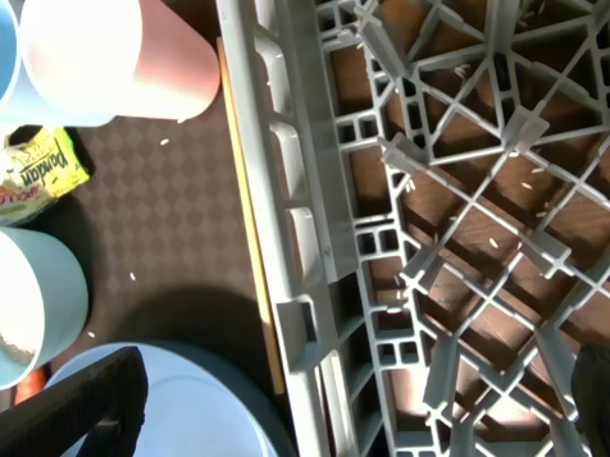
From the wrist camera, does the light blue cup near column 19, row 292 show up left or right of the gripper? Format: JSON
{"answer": "left"}
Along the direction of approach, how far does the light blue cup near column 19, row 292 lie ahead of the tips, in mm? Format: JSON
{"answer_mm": 201}
